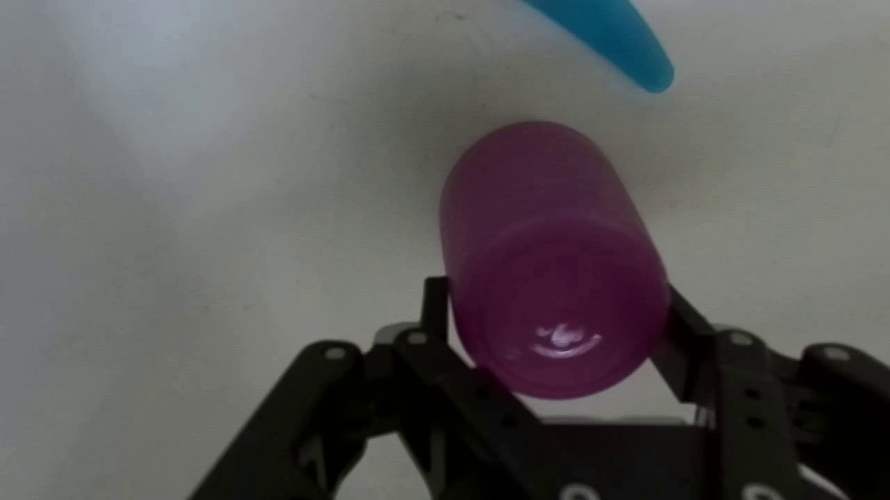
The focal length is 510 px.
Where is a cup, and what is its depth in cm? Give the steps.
Position in the image: (542, 174)
Edge pixels: (453, 305), (640, 218)
Size in pixels = √((640 - 453)² + (305 - 218)²) = 206 px
Actual size ≈ 5.8 cm
Depth = focal length · actual size / size in pixels = 510 · 5.8 / 206 = 14.4 cm
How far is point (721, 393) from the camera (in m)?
0.094
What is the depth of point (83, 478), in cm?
29.4
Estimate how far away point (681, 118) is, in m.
0.199
